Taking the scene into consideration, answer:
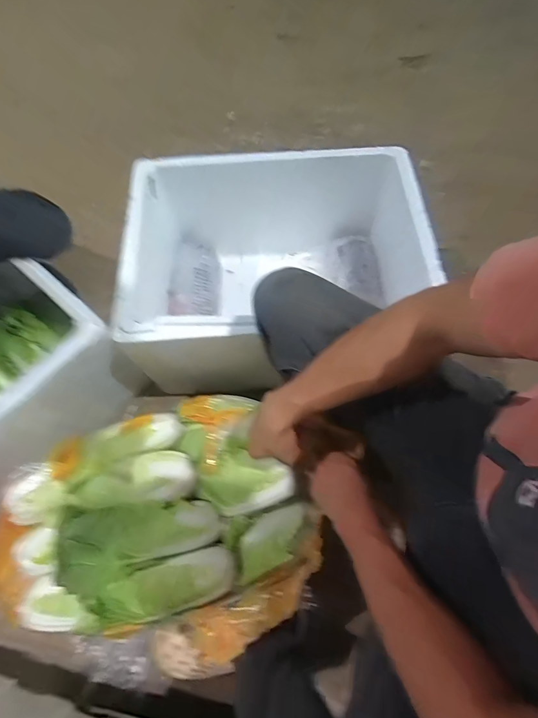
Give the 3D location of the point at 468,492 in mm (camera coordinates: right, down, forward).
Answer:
(235, 156, 432)

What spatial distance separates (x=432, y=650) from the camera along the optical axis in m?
0.326

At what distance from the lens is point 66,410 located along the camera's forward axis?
2.577 ft

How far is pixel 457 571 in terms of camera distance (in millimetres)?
414

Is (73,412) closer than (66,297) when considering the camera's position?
No

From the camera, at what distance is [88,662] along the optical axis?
2.350 feet

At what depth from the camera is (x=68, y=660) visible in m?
0.723

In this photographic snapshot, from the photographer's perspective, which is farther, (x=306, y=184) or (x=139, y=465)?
(x=306, y=184)

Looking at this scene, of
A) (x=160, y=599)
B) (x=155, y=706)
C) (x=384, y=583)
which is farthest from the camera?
(x=155, y=706)

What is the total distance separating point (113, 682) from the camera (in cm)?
70.4

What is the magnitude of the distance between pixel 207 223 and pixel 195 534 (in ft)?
2.423

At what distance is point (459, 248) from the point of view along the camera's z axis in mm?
1126

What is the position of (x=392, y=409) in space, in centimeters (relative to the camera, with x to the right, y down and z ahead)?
(16.5, 6.7, 48.7)

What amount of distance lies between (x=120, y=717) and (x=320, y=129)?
1.677 meters

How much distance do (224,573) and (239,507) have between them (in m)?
0.100

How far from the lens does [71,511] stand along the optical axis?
24.12 inches

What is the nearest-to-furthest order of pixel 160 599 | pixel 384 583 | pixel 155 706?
pixel 384 583, pixel 160 599, pixel 155 706

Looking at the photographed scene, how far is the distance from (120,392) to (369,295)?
66.4cm

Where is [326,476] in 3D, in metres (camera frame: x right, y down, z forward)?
(0.086, 0.174, 0.546)

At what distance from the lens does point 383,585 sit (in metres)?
0.393

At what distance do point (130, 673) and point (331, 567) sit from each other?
0.428m

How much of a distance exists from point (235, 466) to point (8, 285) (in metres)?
0.838

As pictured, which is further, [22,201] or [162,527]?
[22,201]
